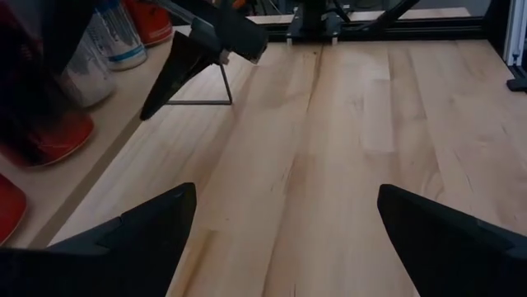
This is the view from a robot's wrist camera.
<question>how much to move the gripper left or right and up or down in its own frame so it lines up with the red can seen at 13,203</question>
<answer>Left: 0.169 m and down: 0.032 m.</answer>
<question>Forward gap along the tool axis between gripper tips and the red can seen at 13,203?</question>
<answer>0.048 m.</answer>
